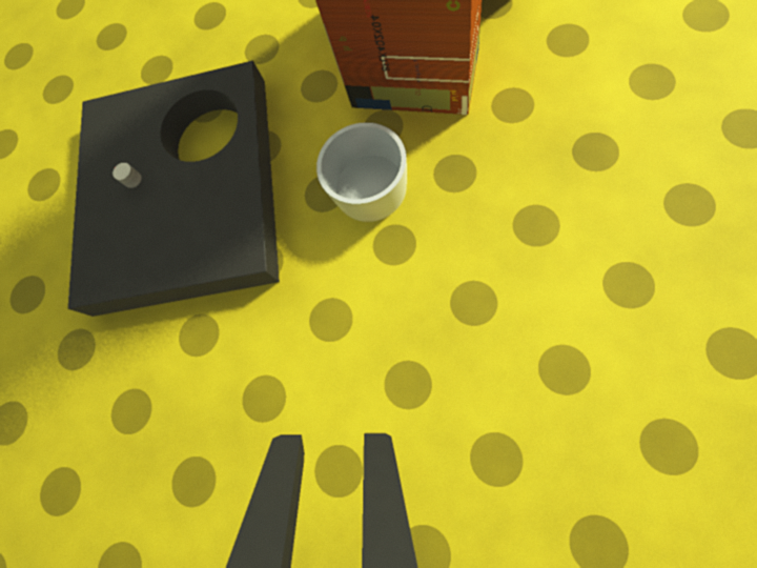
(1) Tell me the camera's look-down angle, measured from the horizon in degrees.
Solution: 71°
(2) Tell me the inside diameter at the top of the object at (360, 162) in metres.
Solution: 0.043 metres
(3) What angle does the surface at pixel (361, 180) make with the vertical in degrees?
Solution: 90°
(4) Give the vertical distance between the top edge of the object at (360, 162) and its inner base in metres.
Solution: 0.025 metres
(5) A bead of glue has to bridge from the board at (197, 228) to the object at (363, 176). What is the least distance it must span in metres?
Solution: 0.036 metres
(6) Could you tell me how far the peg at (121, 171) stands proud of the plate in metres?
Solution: 0.010 metres
